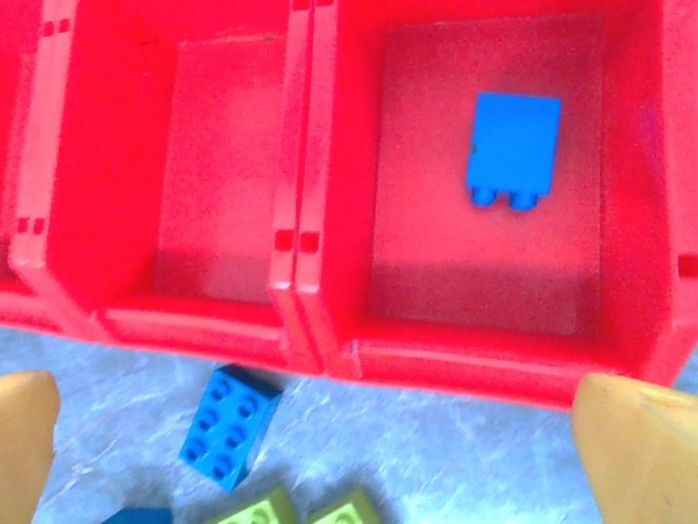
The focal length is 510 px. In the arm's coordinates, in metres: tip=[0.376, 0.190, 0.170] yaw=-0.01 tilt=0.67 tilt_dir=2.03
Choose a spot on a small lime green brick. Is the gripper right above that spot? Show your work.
Small lime green brick: pixel (358, 503)
Where the gripper would land: (416, 332)
Gap right in the image ≈ -0.032 m
Gap up in the image ≈ -0.078 m
Image right, in the arm's axes = (cos(yaw), sin(yaw)) = (cos(-0.01), sin(-0.01)) = (1.000, -0.010)
Image up, in the arm's axes = (-sin(yaw), cos(yaw)) = (0.010, 1.000)
Move = gap right · image right + gap up · image up = -0.032 · (1.000, -0.010) + (-0.078) · (0.010, 1.000) = (-0.033, -0.078) m
New position = tip + move = (0.376, 0.190) + (-0.033, -0.078) = (0.343, 0.112) m
Distance to move = √((-0.033)² + (-0.078)²) = 0.085 m
Lined up (within 0.02 m)? 0.085 ≥ 0.02, so no
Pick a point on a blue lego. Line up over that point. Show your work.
Blue lego: pixel (515, 127)
Where the gripper would land: (416, 332)
Gap right in the image ≈ 0.040 m
Gap up in the image ≈ 0.080 m
Image right, in the arm's axes = (cos(yaw), sin(yaw)) = (cos(-0.01), sin(-0.01)) = (1.000, -0.010)
Image up, in the arm's axes = (-sin(yaw), cos(yaw)) = (0.010, 1.000)
Move = gap right · image right + gap up · image up = 0.040 · (1.000, -0.010) + 0.080 · (0.010, 1.000) = (0.041, 0.080) m
New position = tip + move = (0.376, 0.190) + (0.041, 0.080) = (0.417, 0.270) m
Distance to move = √(0.041² + 0.080²) = 0.090 m
Lined up before the move (within 0.02 m)? 0.090 ≥ 0.02, so no
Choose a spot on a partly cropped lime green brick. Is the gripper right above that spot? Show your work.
Partly cropped lime green brick: pixel (274, 501)
Where the gripper would land: (416, 332)
Gap right in the image ≈ -0.072 m
Gap up in the image ≈ -0.082 m
Image right, in the arm's axes = (cos(yaw), sin(yaw)) = (cos(-0.01), sin(-0.01)) = (1.000, -0.010)
Image up, in the arm's axes = (-sin(yaw), cos(yaw)) = (0.010, 1.000)
Move = gap right · image right + gap up · image up = -0.072 · (1.000, -0.010) + (-0.082) · (0.010, 1.000) = (-0.073, -0.081) m
New position = tip + move = (0.376, 0.190) + (-0.073, -0.081) = (0.303, 0.109) m
Distance to move = √((-0.073)² + (-0.081)²) = 0.109 m
Lined up (within 0.02 m)? 0.109 ≥ 0.02, so no
